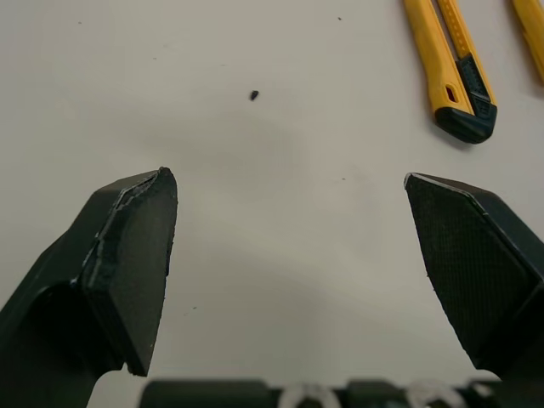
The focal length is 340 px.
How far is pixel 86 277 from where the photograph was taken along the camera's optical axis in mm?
55

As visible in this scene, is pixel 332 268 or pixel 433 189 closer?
pixel 433 189

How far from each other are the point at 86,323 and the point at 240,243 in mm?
70

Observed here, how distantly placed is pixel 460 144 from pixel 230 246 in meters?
0.132

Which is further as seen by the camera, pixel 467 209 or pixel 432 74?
pixel 432 74

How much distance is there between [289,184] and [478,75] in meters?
0.136

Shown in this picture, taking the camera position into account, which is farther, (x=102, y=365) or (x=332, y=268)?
(x=332, y=268)

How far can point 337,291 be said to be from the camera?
120 millimetres

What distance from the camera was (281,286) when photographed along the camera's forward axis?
119mm

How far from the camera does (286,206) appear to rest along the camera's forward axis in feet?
0.444

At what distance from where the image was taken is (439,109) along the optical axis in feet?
0.565

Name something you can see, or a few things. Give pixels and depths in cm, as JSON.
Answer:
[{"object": "utility knife", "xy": [450, 71], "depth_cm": 18.0}]

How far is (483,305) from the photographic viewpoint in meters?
0.065

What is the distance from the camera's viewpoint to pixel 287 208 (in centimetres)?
13.5

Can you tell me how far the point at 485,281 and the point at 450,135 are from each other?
0.129 meters

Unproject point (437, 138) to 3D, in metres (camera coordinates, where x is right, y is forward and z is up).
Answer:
(0.085, 0.169, 0.033)

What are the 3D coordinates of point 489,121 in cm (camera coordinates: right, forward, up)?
(11.4, 17.3, 4.2)

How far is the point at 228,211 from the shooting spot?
128 millimetres
